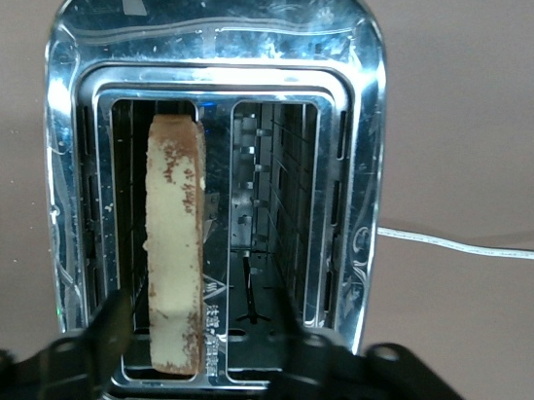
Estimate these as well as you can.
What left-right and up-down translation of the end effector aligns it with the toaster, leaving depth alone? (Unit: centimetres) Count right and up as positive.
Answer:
(+0.6, +12.4)
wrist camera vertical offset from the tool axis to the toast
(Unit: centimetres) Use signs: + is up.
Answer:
+3.8
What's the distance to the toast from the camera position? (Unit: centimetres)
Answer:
12.7
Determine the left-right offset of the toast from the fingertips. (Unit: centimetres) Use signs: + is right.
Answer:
-0.6
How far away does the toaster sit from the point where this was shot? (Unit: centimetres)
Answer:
15.1
